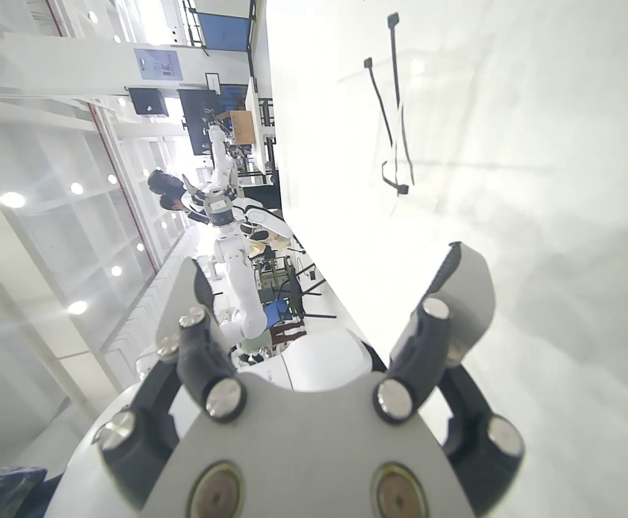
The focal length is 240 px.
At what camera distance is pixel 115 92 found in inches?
147.61

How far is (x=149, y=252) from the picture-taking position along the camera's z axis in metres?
5.104

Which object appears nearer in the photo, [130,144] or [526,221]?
[526,221]

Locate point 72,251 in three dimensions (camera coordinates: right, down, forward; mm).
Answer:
(-4068, 67, 3581)

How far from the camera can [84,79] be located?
11.711ft

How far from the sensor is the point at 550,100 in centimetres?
9.6

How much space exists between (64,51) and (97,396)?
5587 mm

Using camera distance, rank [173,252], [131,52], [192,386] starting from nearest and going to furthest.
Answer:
[192,386], [131,52], [173,252]

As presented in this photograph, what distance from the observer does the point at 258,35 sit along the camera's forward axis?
335.5 cm

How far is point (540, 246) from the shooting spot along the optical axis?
0.107m

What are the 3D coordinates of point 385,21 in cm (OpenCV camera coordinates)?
(5.4, -18.3, 17.8)

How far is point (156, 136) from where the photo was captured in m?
4.621

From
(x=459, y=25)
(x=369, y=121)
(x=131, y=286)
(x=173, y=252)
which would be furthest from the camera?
(x=173, y=252)

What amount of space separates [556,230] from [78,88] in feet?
19.686

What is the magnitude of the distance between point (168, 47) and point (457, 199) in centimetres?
567.8

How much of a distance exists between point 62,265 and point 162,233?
2269 mm

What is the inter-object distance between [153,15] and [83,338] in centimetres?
545.7

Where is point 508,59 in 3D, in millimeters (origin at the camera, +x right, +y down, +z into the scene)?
(92, -92, 107)

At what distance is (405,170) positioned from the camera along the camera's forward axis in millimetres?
185

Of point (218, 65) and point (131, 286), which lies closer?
point (218, 65)

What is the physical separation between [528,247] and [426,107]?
112 mm

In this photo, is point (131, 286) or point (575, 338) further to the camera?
point (131, 286)

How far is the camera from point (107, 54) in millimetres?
3568
